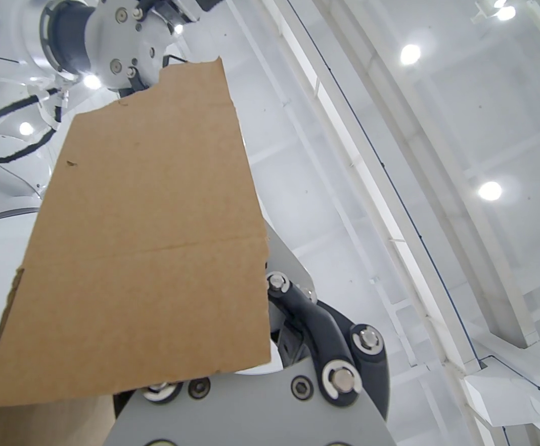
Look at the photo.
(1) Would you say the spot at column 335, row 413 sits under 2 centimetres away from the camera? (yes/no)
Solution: No.
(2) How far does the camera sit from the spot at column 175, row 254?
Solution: 7.1 centimetres.
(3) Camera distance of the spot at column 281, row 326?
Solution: 8.9 centimetres.
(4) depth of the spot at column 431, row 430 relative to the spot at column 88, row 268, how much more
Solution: 457.8 centimetres.
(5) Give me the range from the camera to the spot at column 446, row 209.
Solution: 446.8 centimetres.
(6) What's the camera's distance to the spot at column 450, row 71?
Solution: 435.4 centimetres.
